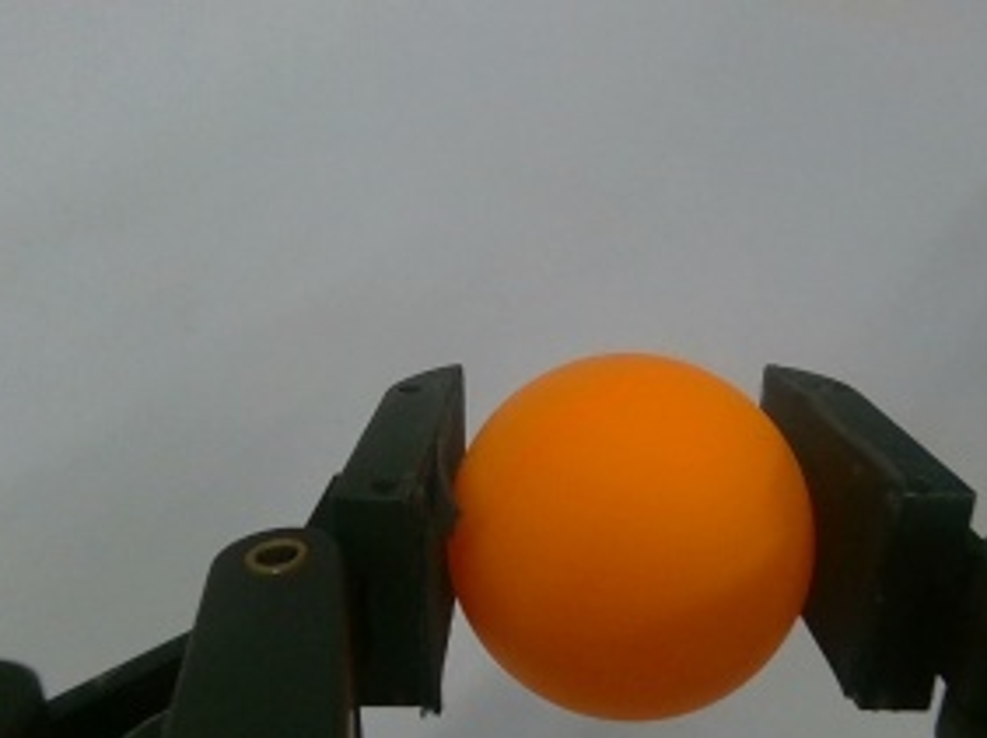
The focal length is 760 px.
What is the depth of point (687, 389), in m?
0.089
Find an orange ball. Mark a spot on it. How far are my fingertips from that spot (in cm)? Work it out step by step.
Where the fingertips would meet: at (603, 433), depth ≈ 11.2 cm
Orange ball: at (631, 550), depth ≈ 8.0 cm
Ahead = object depth - fingertip depth = 8.0 - 11.2 = -3.2 cm
Right of the fingertips ≈ 0.0 cm
Down from the fingertips ≈ 1.2 cm
Total distance = sqrt(ahead^2 + right^2 + down^2) = sqrt((-3.2)^2 + 0.0^2 + 1.2^2) = 3.4 cm
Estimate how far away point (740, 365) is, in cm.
23.5
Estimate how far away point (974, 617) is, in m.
0.073
